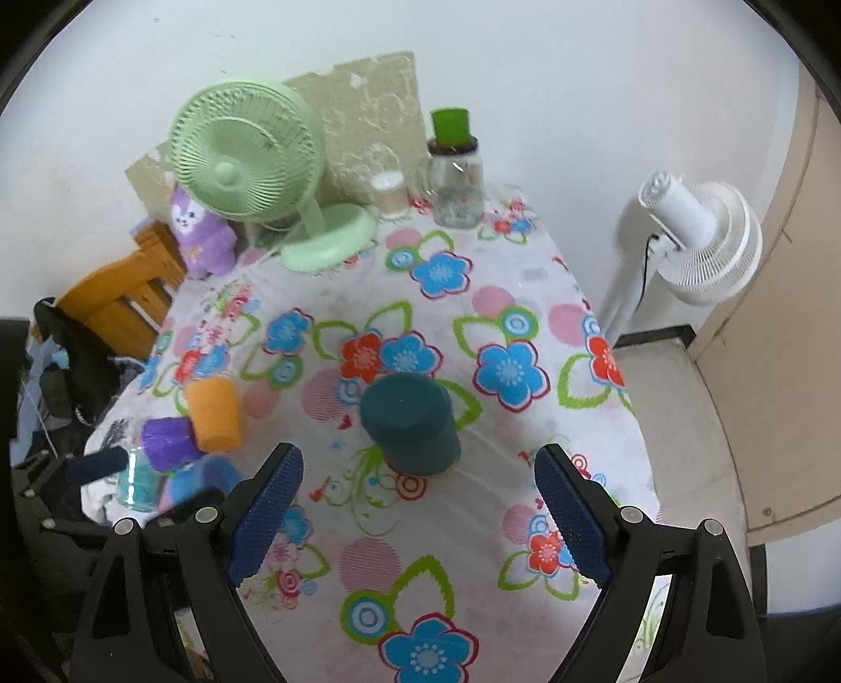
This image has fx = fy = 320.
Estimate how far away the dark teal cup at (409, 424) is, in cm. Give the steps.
True span ~ 5.8 cm
Edges: (368, 433), (453, 416)
Span in pixels = sqrt((453 - 368)**2 + (433 - 416)**2) = 87 px
Depth = focal length * true span / span in pixels = 320 * 5.8 / 87 = 21.3 cm
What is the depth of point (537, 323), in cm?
36.6
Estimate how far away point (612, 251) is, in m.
0.703
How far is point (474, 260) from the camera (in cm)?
44.0
